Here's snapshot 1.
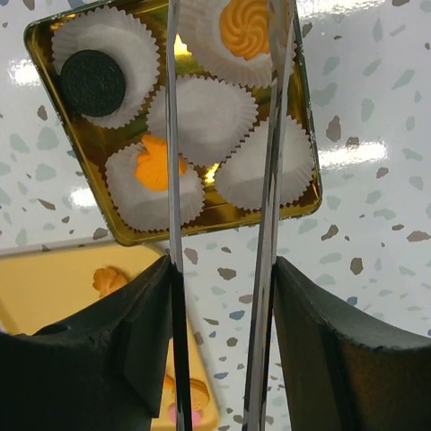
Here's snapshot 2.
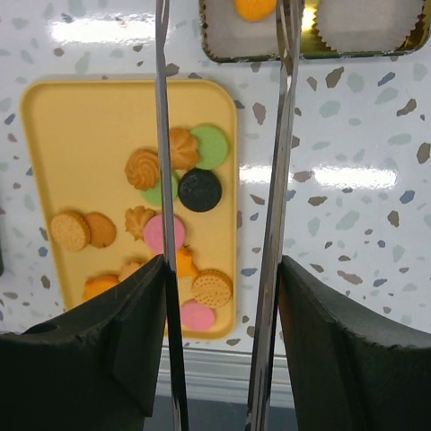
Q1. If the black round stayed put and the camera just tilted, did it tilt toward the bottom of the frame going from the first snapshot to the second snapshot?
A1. No

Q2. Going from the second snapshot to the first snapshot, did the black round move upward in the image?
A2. Yes

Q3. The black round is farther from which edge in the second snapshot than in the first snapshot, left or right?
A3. Left

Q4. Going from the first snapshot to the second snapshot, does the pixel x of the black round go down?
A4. No

